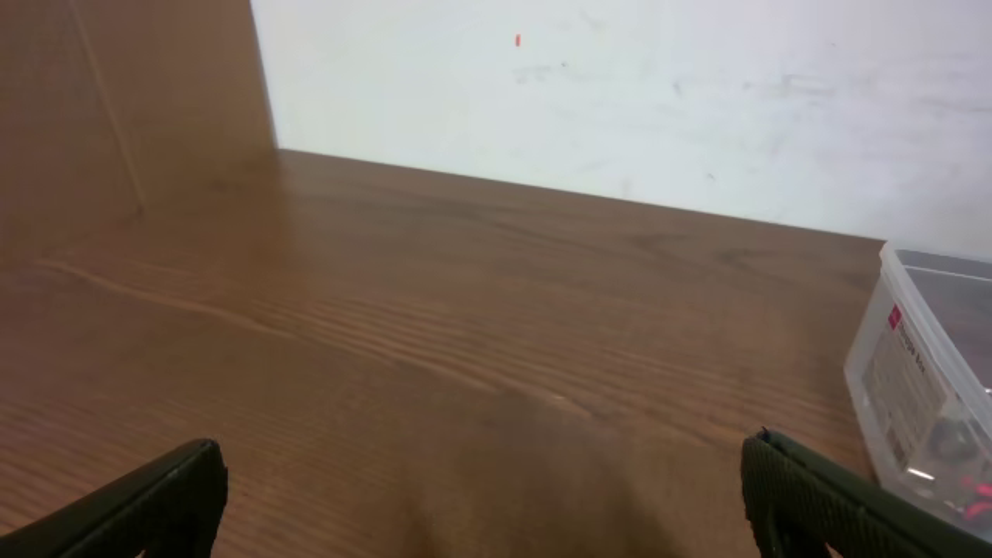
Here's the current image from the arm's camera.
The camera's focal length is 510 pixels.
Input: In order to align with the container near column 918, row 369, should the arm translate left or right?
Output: Confirmed: right.
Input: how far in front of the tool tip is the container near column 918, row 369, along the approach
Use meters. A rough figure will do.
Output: 0.14 m in the pointing direction.
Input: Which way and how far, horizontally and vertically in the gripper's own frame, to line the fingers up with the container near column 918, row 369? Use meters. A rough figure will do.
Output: It's 0.22 m to the right and 0.08 m down in the gripper's frame.
